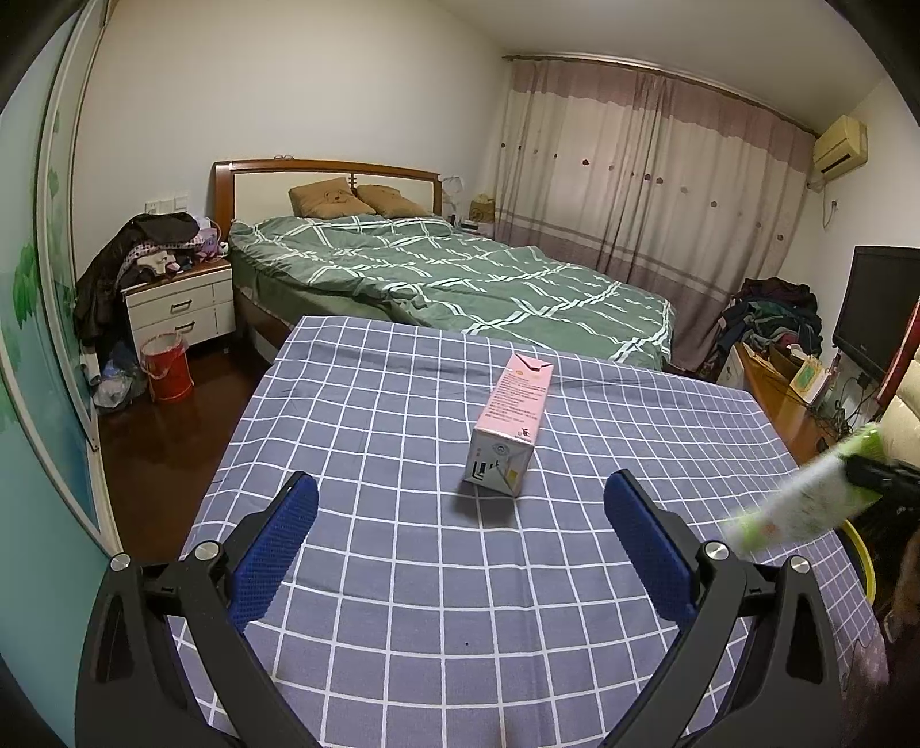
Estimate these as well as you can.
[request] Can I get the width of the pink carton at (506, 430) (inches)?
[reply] 1.5 inches
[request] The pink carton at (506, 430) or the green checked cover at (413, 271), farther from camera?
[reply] The green checked cover
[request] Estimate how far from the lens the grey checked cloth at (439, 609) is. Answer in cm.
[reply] 15.5 centimetres
